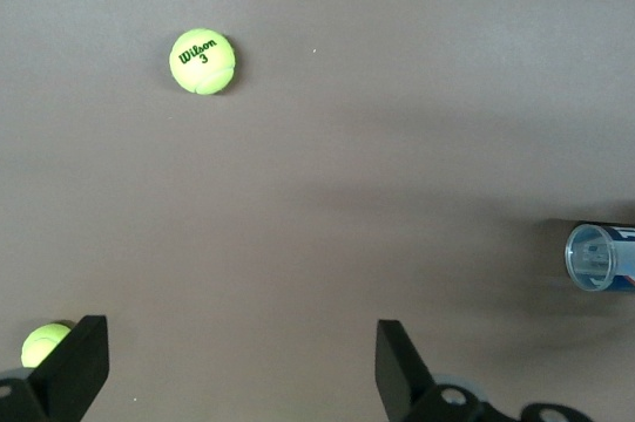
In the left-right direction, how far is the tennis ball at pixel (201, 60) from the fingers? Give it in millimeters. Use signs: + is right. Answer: -61
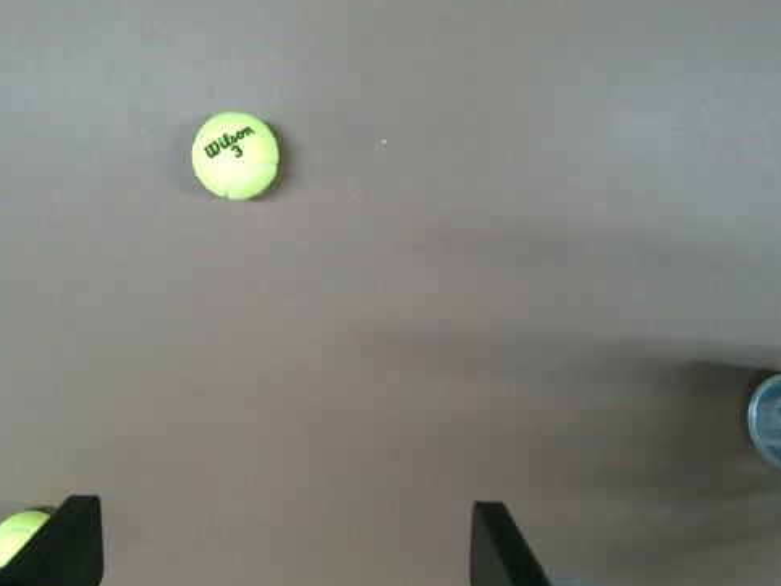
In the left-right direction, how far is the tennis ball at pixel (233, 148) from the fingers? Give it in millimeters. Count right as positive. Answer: -61
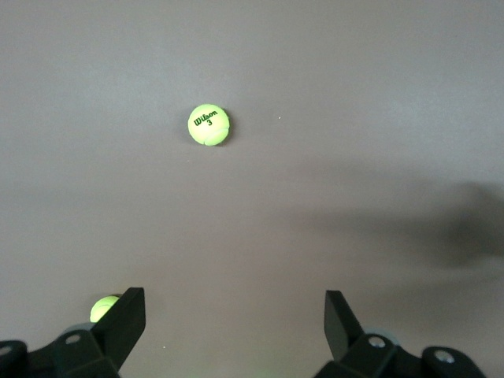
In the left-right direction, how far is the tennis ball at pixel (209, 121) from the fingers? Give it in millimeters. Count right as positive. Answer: -63
